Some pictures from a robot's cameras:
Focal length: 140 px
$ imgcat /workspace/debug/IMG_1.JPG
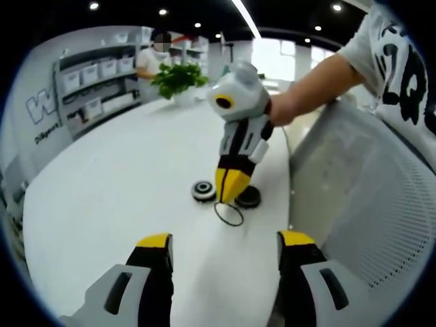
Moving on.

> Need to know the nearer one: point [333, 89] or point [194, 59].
point [333, 89]
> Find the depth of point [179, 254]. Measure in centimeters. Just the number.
16.2
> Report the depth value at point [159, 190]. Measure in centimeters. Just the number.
26.0
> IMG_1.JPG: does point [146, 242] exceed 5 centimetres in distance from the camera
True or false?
True
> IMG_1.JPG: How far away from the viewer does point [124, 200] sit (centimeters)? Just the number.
23.4
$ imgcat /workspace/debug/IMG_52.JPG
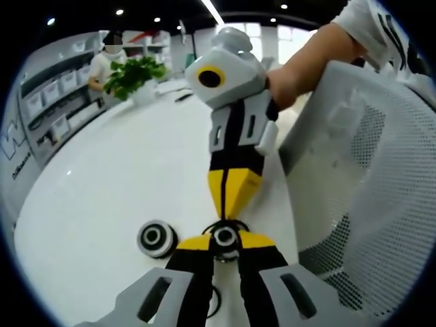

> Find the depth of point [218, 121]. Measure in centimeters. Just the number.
16.9
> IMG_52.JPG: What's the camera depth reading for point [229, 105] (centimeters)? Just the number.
16.0
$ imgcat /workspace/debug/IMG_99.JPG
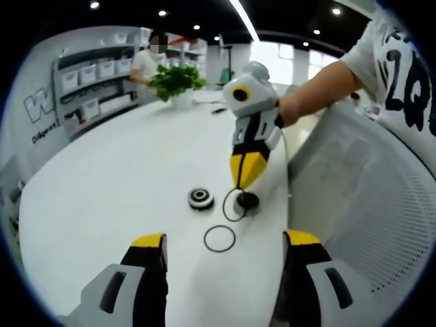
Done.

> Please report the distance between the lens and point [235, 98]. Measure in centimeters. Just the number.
20.4
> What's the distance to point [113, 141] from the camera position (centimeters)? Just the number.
46.9
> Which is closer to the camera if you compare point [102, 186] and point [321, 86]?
point [321, 86]
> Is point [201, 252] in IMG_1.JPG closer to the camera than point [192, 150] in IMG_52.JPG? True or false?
True
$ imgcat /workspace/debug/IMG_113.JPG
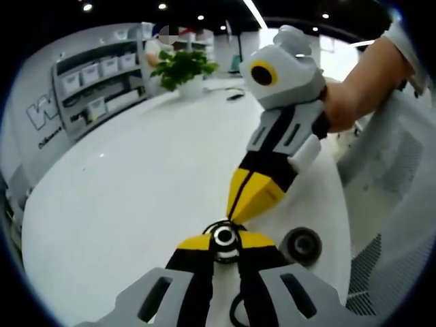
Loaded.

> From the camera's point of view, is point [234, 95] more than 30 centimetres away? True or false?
True
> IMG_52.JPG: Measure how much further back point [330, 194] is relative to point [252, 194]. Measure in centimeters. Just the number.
2.1
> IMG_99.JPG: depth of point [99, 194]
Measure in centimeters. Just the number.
23.8
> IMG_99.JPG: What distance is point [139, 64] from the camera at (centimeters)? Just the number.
109.3
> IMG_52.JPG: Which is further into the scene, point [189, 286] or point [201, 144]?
point [201, 144]
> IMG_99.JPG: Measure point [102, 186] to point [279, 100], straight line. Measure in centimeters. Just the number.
42.7
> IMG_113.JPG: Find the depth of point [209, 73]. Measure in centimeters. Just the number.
65.8
